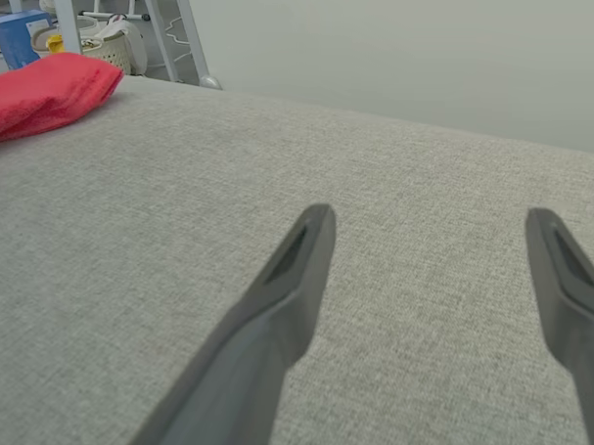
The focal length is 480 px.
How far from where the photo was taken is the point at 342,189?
0.23 m

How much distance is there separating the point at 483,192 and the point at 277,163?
10.9 centimetres

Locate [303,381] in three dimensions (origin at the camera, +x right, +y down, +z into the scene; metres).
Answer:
(0.003, 0.047, 0.152)

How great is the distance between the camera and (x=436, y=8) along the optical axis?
43.4 centimetres

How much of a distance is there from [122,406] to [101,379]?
0.01 meters

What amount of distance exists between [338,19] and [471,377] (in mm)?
463

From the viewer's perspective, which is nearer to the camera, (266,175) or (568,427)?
(568,427)

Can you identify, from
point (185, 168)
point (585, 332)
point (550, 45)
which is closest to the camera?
point (585, 332)

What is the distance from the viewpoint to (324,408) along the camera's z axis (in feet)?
0.47

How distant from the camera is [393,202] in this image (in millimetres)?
216

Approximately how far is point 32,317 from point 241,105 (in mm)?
199

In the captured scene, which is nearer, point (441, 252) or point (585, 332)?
point (585, 332)

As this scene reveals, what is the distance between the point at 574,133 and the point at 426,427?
1.257 ft

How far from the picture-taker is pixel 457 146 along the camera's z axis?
0.828 feet

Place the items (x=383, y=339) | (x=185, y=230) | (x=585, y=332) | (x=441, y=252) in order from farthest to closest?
(x=185, y=230) > (x=441, y=252) > (x=383, y=339) > (x=585, y=332)

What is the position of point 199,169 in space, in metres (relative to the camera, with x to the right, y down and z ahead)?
(-0.049, -0.028, 0.265)

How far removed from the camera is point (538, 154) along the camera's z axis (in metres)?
0.24

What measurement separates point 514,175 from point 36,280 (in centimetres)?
20.8

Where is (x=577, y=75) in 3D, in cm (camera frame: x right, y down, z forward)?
(24.8, -13.1, 38.0)

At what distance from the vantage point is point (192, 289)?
0.19 meters

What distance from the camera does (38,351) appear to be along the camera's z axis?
0.18 metres

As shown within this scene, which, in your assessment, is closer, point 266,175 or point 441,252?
point 441,252

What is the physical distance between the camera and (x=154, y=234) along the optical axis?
22.4 cm
